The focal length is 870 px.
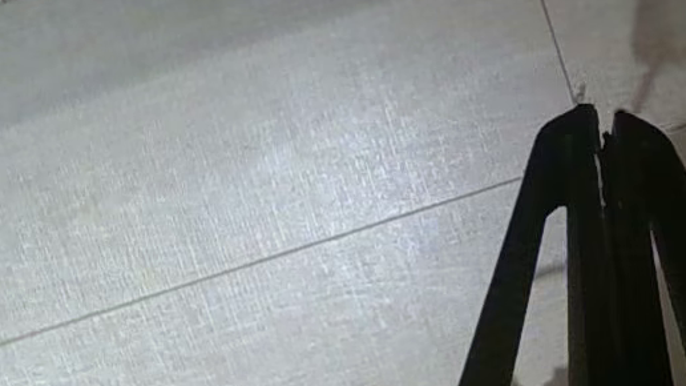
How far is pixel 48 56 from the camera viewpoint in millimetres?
556

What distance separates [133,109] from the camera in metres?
0.55

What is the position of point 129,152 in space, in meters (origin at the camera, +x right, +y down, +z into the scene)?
(-0.123, -0.025, 0.556)

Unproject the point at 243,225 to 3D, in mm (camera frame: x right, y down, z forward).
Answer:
(-56, 19, 549)

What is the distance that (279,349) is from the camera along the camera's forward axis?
55.8 centimetres

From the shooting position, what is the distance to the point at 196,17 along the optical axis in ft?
1.75

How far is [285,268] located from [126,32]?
0.548 ft

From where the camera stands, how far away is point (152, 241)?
56.2 cm

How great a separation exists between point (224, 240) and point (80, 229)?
8.8cm

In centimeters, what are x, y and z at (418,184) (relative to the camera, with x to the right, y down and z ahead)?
(4.7, -0.6, 52.2)

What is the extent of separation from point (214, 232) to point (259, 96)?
8.8cm

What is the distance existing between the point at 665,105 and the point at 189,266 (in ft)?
1.00

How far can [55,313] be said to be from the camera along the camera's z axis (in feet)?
1.92

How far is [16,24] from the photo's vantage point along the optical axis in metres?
0.56

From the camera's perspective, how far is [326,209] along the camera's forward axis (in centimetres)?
53.6

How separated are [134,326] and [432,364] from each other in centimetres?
18.6

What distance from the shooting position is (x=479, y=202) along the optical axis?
0.52 m
